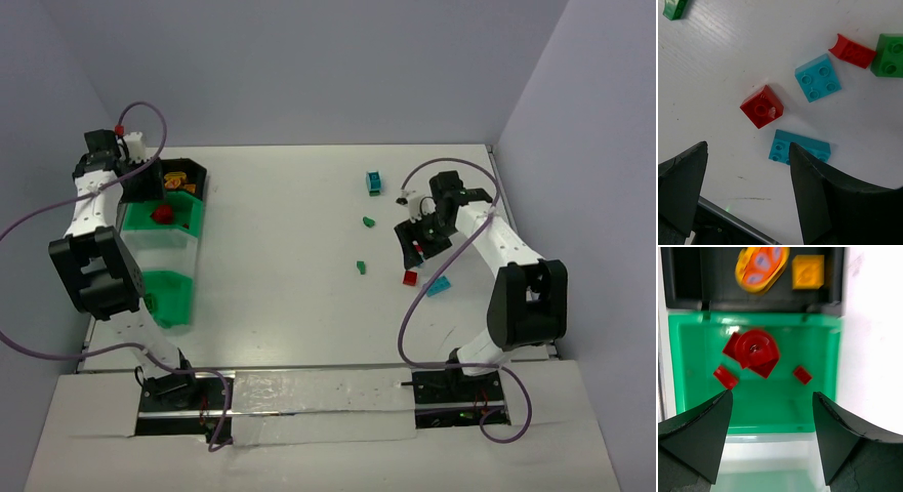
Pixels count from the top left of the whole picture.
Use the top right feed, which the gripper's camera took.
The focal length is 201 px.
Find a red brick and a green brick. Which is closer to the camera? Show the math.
Red brick: pixel (761, 106), depth ≈ 20.4 cm
Green brick: pixel (896, 55), depth ≈ 15.3 cm
Compare the depths: 15.3 < 20.4
Closer: green brick
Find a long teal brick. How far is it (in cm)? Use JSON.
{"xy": [802, 140], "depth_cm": 22.7}
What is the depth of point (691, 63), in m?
0.22
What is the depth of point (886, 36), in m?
0.15
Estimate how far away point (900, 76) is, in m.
0.16
